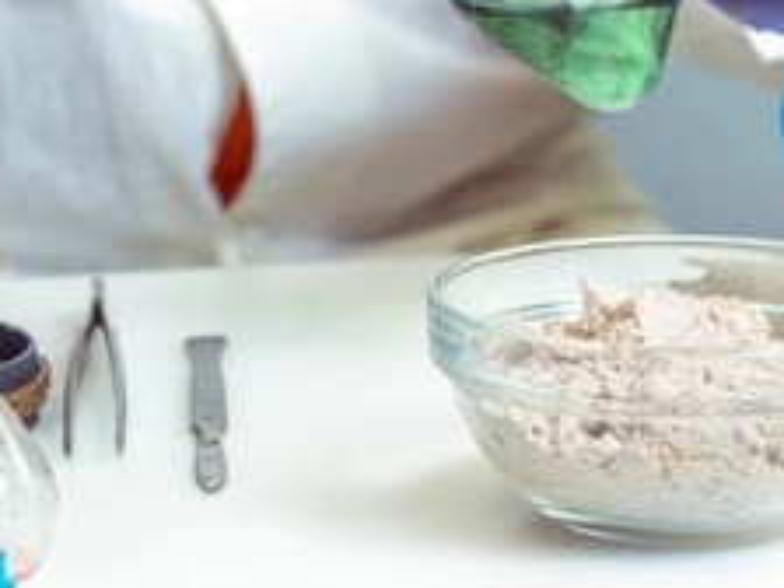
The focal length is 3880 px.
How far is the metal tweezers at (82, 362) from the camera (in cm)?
124.8
